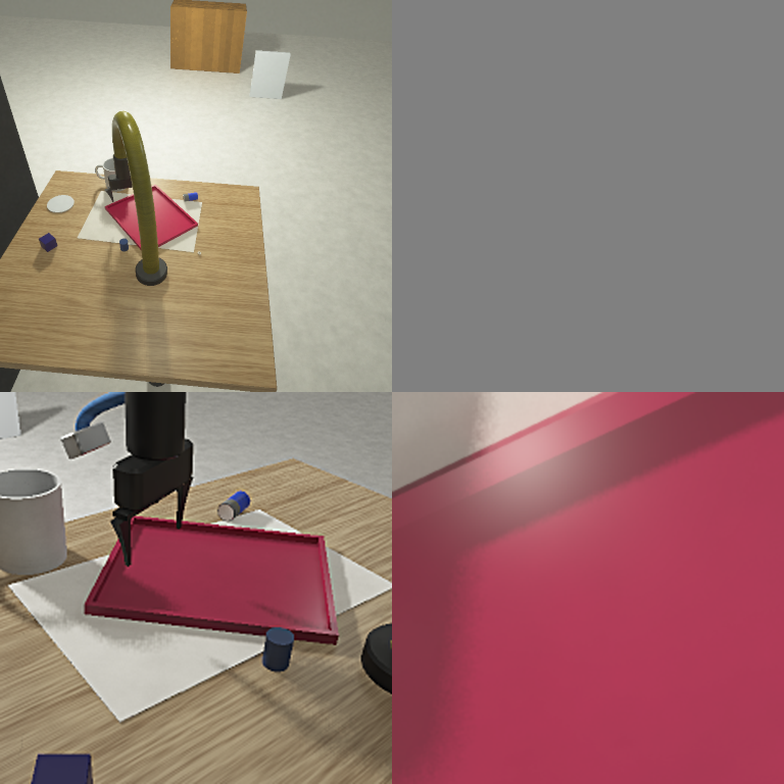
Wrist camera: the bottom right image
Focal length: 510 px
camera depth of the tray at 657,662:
0.151 metres
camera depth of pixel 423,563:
0.128 metres
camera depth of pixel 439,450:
0.122 metres
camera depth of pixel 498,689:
0.146 metres
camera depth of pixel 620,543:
0.136 metres
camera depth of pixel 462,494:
0.115 metres
